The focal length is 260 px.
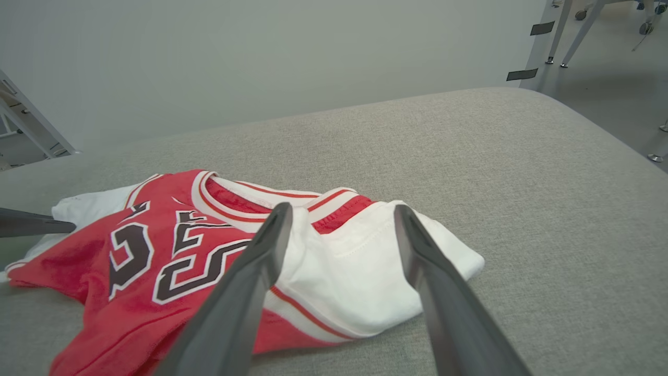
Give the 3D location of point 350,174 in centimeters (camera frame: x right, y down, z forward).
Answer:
(1.8, -1.3, 26.3)

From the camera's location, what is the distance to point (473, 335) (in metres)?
0.057

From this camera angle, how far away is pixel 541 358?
0.141 meters

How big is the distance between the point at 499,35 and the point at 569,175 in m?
0.419

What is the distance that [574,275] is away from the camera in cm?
16.9

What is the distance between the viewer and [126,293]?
0.163 meters

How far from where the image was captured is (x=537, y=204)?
0.212m

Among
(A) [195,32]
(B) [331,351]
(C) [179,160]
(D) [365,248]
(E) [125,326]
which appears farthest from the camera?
(A) [195,32]

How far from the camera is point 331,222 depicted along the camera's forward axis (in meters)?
0.204

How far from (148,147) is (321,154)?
280 mm

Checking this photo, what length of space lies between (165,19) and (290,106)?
0.288 m

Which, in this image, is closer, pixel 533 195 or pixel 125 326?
pixel 125 326

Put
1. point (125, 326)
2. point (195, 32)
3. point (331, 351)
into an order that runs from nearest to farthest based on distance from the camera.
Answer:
1. point (125, 326)
2. point (331, 351)
3. point (195, 32)

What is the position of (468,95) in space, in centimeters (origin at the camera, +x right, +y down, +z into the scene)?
(20.3, -13.7, 37.9)

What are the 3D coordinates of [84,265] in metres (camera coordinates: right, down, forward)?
(-0.194, 0.061, 0.192)

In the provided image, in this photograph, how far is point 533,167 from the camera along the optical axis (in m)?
0.244

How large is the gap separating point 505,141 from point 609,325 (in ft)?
0.619

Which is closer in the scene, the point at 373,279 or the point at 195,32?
the point at 373,279

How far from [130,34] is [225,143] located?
1.256 feet

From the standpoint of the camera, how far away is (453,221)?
20.9 cm

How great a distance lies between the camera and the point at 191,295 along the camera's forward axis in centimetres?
15.6

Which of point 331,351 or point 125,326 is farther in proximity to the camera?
point 331,351

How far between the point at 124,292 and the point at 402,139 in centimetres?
28.5
